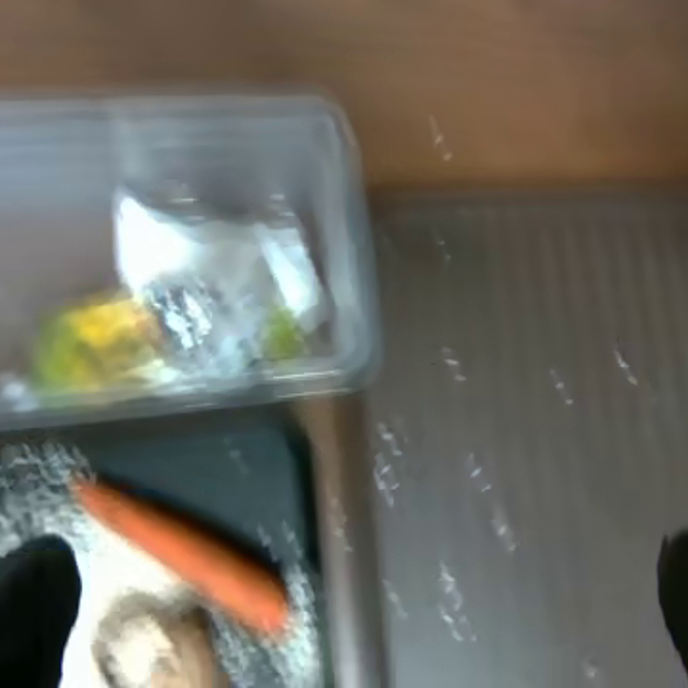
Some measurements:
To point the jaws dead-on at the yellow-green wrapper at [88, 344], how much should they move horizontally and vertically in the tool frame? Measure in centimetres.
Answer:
Left by 14.7 centimetres and down by 7.0 centimetres
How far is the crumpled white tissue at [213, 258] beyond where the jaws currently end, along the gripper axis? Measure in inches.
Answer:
10.5 inches
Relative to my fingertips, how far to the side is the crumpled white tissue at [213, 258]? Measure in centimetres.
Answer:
Left by 8.9 centimetres
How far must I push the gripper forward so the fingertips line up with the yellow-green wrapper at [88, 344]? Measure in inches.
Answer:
8.7 inches
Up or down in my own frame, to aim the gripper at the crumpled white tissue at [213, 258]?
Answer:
Down
